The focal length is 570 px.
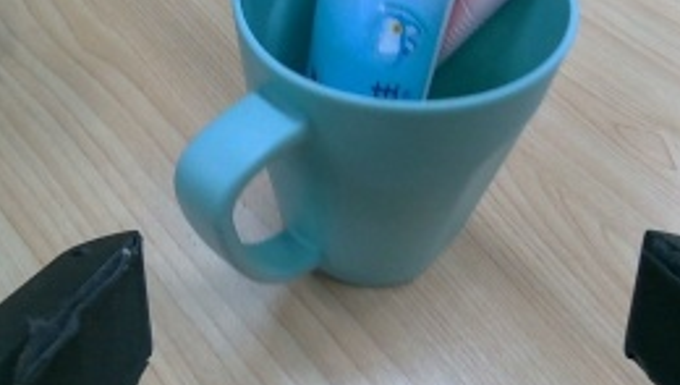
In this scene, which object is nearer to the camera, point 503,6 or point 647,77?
point 503,6

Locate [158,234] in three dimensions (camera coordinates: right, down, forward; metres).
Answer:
(-0.070, 0.016, 0.218)

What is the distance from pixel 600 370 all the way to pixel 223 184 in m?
0.147

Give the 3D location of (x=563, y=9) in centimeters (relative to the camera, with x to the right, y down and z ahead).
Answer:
(5.7, -4.7, 14.9)

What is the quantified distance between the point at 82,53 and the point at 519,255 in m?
0.220

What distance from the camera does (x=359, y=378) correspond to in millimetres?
187

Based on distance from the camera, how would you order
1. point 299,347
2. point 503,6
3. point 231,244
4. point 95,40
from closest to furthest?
point 231,244
point 503,6
point 299,347
point 95,40

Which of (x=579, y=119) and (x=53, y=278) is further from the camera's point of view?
(x=579, y=119)

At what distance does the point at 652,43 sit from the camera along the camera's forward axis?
0.956 feet

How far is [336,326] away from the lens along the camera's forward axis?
19.8 centimetres

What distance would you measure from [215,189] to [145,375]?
96mm

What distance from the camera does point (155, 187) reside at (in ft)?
0.757

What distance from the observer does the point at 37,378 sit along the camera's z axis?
6.1cm

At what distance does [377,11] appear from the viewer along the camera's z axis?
0.486ft

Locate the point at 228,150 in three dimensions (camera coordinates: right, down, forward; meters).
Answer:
(-0.024, -0.009, 0.125)

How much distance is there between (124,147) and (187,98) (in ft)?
0.121

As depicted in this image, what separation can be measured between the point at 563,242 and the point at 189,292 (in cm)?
14.4

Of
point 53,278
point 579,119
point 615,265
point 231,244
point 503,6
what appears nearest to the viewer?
point 53,278

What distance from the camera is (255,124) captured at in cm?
12.9

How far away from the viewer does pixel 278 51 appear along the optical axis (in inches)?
7.06

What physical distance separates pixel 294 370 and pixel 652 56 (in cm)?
23.4

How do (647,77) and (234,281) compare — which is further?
(647,77)

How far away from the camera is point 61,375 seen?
0.216 feet
